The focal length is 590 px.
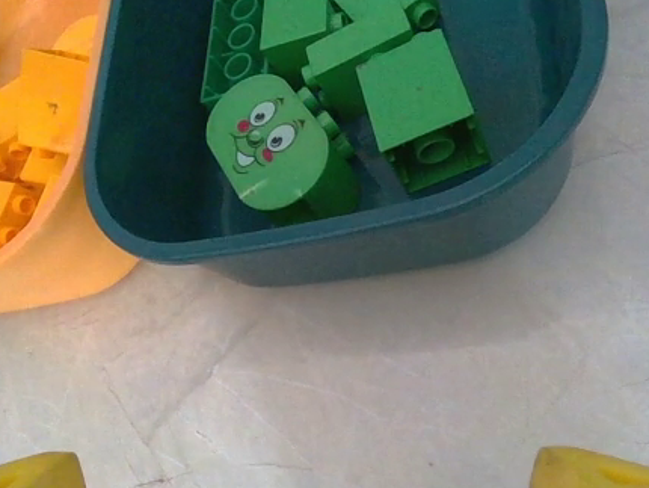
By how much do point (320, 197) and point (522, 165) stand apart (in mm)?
82

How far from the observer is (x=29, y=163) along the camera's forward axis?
0.872 ft

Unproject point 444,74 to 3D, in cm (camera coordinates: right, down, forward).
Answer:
(3.9, -5.5, 19.5)

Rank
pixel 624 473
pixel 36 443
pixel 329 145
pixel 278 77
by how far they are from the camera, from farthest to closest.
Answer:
pixel 36 443 > pixel 278 77 > pixel 329 145 > pixel 624 473

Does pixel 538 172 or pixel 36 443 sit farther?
pixel 36 443

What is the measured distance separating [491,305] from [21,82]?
0.656 ft

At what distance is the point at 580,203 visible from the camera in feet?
0.65

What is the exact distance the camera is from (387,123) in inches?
7.76

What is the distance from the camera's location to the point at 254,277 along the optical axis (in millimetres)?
205

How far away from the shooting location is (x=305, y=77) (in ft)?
0.74

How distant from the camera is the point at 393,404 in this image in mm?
196

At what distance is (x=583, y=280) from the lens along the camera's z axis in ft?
0.62

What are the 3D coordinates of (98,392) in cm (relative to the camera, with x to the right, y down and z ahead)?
(-9.6, 6.3, 24.7)

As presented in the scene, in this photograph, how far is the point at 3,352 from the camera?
10.97 inches

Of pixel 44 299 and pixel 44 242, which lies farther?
pixel 44 299

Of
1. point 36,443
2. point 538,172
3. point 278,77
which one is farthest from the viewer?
point 36,443

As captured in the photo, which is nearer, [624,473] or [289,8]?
[624,473]

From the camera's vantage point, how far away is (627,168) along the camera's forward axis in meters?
0.20

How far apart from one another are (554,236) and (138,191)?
144 mm

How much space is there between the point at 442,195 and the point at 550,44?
0.11 meters

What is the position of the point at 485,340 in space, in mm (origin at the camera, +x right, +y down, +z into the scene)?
(51, 31, 192)

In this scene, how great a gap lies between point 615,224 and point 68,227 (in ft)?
0.61

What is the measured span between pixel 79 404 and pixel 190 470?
67 mm
